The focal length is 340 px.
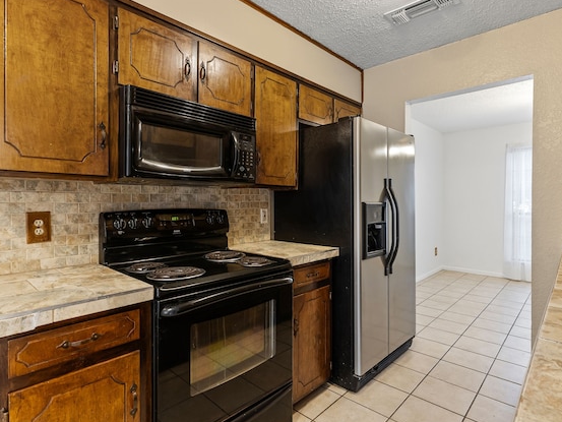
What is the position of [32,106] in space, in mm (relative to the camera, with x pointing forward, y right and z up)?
(1300, -960, 403)

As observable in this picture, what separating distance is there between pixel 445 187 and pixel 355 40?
425 centimetres

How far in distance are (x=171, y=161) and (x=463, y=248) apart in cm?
571

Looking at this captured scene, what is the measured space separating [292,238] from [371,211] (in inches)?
24.3

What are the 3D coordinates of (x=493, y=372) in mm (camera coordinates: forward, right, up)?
(2504, 1548, -1178)

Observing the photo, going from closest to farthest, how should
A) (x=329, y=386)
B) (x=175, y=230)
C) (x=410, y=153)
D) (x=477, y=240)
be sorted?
(x=175, y=230)
(x=329, y=386)
(x=410, y=153)
(x=477, y=240)

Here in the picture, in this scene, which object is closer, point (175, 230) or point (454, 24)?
point (175, 230)

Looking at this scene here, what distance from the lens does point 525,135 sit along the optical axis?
17.3 ft

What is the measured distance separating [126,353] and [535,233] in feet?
8.65

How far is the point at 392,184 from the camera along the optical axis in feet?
8.29

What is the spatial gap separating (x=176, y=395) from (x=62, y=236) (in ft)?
2.99

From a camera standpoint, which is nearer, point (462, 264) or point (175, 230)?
point (175, 230)

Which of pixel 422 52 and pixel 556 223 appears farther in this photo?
pixel 422 52

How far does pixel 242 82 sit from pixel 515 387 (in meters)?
2.67

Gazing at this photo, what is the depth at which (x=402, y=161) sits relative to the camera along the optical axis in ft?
8.72

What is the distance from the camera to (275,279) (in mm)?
1743

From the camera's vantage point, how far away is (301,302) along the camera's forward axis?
204 cm

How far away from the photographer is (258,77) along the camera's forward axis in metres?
2.21

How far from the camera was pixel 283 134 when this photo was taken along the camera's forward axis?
7.78ft

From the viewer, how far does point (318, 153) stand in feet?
7.88

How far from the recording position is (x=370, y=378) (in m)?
2.35

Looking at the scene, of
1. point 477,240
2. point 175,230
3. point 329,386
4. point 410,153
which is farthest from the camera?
point 477,240

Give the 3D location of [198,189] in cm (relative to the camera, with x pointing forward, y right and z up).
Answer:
(216, -52, 14)
